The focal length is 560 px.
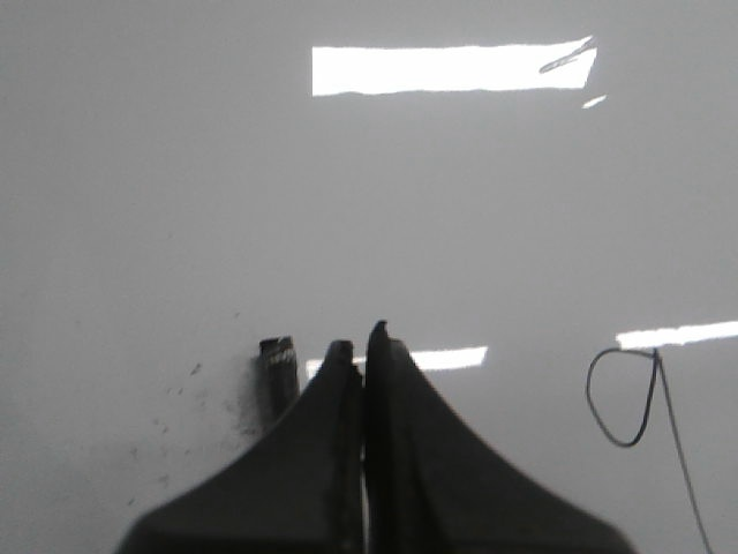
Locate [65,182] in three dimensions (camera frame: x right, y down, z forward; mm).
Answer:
(-196, -44, 366)

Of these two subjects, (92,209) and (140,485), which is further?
(92,209)

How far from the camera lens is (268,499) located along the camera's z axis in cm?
6.2

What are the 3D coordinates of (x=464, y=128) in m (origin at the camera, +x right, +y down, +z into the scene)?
(0.071, -0.092, 0.425)

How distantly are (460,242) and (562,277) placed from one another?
0.079 m

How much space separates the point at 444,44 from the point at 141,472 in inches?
14.20

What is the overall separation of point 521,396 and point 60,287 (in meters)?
0.306

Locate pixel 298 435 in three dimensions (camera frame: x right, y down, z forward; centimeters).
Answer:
(-1.0, 2.7, 8.2)

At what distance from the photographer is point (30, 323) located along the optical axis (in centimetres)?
34.4

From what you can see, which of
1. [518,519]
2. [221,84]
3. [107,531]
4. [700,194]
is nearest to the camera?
[518,519]

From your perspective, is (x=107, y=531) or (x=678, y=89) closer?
(x=107, y=531)

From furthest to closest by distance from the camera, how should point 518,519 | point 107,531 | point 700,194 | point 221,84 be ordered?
point 700,194, point 221,84, point 107,531, point 518,519

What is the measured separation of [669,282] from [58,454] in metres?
0.424

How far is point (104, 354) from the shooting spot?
34.7cm

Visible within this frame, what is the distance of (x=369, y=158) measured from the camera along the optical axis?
407mm

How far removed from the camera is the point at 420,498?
0.224ft

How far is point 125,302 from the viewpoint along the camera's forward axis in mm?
356

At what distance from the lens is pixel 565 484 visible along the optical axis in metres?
0.376

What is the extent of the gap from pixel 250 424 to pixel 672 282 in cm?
31.9

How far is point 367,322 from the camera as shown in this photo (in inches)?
14.97

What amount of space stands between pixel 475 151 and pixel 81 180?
27.2 centimetres

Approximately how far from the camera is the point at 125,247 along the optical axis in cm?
36.3
